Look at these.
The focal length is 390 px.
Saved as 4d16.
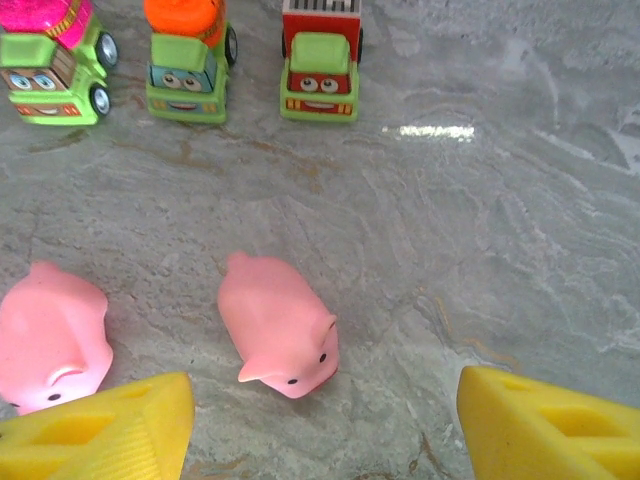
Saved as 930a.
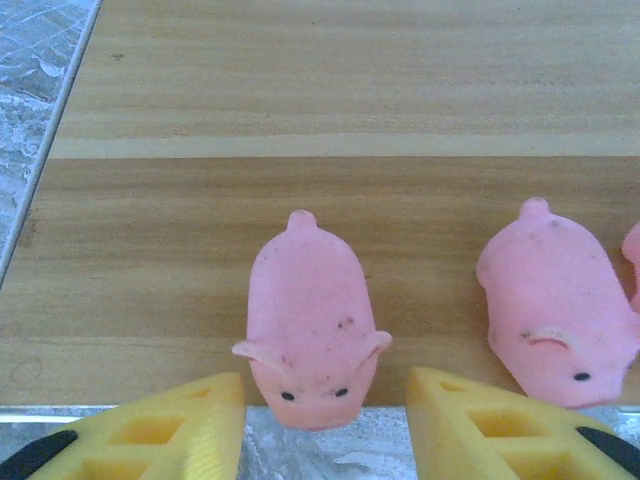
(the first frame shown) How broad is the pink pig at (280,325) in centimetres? 3.1 cm
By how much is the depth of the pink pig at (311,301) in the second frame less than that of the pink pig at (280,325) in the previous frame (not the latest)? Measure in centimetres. 3.1 cm
